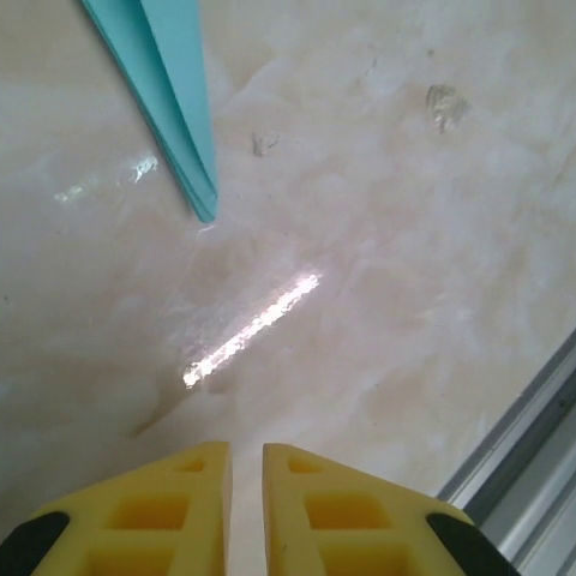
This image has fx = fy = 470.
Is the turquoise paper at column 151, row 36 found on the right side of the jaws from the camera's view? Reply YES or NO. NO
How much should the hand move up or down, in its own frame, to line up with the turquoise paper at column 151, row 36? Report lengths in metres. up 0.077 m
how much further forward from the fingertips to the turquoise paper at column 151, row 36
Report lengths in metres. 0.036 m
